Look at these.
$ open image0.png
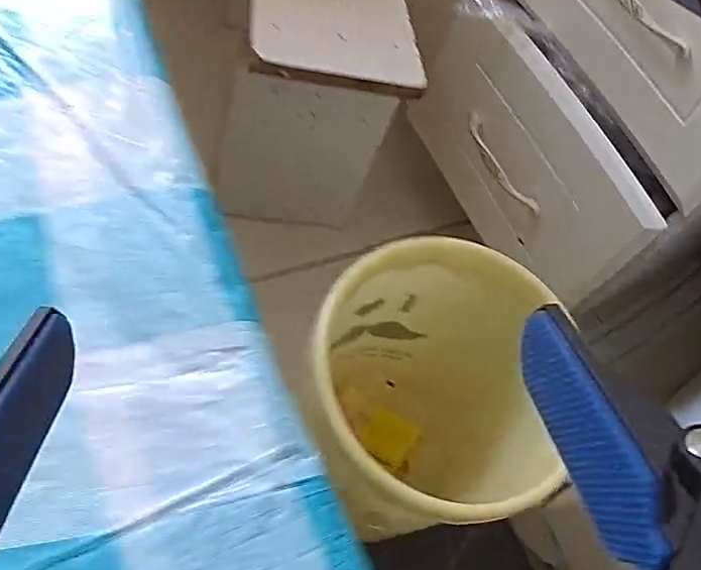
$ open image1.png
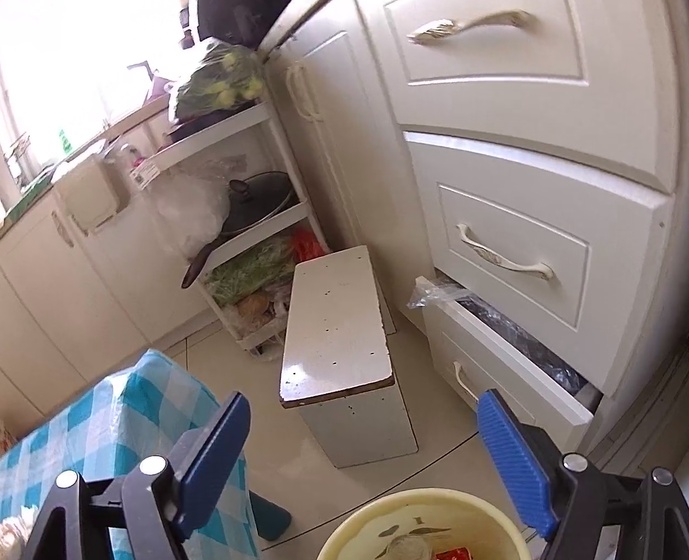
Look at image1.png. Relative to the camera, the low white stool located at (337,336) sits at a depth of 524 millimetres.
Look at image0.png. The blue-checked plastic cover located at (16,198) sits 198 millimetres from the camera.
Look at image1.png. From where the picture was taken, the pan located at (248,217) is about 826 millimetres away.
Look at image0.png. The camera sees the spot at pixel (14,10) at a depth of 232 millimetres.
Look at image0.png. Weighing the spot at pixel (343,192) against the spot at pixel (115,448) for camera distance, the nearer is the spot at pixel (115,448).
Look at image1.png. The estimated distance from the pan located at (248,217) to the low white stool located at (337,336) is 457 millimetres.
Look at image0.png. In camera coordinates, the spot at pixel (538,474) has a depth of 431 millimetres.
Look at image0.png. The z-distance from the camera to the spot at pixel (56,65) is 227 millimetres.
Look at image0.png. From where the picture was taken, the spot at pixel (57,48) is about 230 millimetres away.
